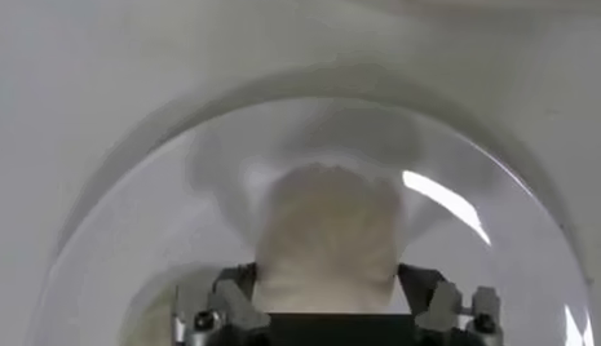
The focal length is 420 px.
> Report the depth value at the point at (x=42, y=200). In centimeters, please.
24.0
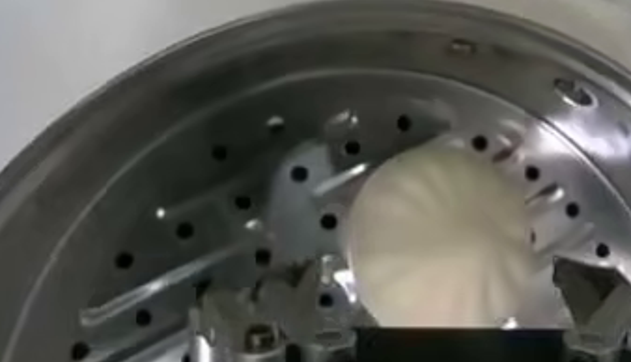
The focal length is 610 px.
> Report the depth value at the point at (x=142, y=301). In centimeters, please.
25.1
